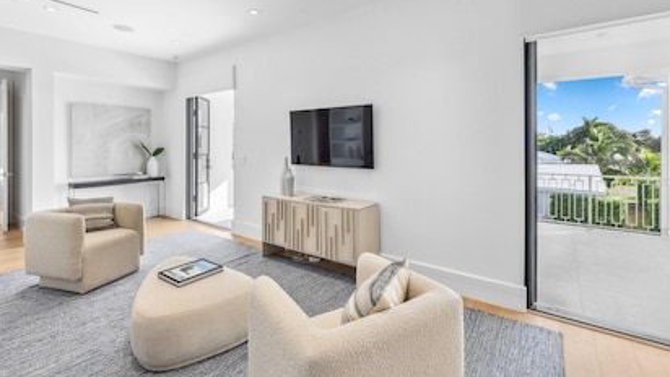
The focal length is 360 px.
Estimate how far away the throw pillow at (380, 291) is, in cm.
145.9
